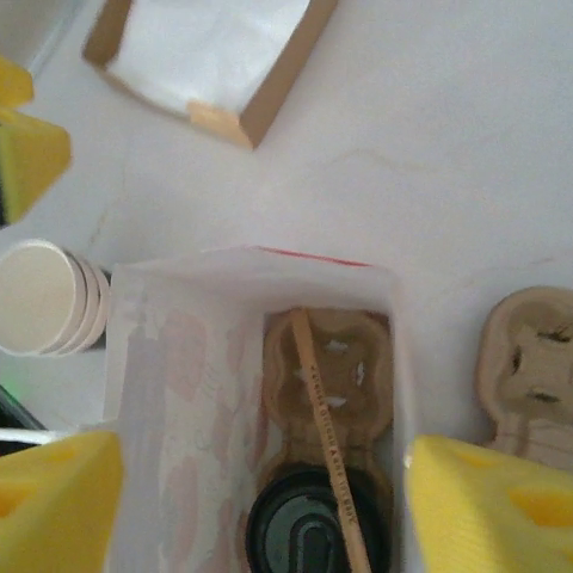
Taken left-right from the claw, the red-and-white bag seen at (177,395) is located 45 millimetres left.
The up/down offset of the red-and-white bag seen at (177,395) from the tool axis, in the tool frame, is 88 millimetres down.
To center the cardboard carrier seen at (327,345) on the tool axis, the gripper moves 57 millimetres right and 162 millimetres down.
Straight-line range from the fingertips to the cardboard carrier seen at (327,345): 329 millimetres.
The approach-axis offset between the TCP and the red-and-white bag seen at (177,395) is 123 millimetres.
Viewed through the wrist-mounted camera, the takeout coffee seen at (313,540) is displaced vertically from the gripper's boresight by 187 millimetres down.
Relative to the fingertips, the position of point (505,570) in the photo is lower.
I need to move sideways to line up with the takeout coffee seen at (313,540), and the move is 30 millimetres right.
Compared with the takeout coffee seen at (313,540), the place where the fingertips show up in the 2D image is higher.
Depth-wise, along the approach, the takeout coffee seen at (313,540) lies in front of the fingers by 111 millimetres.
